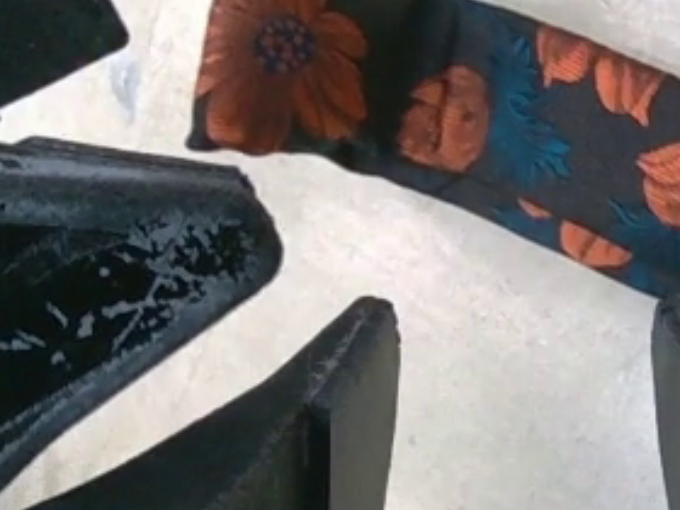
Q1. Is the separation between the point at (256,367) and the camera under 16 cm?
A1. no

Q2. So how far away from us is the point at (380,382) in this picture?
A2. 13.6 cm

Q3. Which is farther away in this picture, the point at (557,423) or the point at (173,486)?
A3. the point at (557,423)

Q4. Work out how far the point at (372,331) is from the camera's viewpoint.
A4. 13.0 cm

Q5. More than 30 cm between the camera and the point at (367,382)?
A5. no

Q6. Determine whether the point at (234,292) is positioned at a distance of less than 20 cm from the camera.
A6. yes

